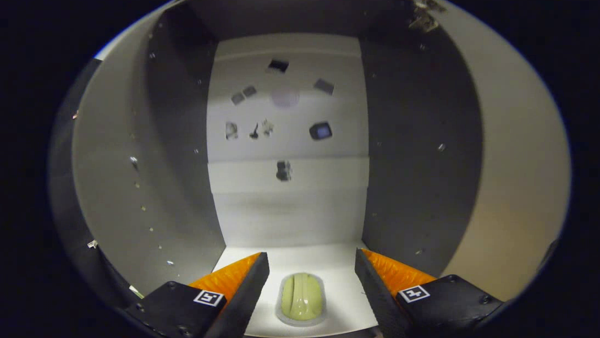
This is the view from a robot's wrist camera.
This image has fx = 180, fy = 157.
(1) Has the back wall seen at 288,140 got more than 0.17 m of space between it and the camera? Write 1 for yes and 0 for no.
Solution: 1
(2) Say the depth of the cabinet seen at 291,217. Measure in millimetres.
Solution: about 350 mm
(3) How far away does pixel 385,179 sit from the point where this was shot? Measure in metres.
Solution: about 0.282 m
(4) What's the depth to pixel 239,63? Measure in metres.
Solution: about 0.315 m
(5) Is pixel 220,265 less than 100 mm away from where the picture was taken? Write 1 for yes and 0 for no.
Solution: 0
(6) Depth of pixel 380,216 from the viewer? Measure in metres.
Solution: about 0.295 m
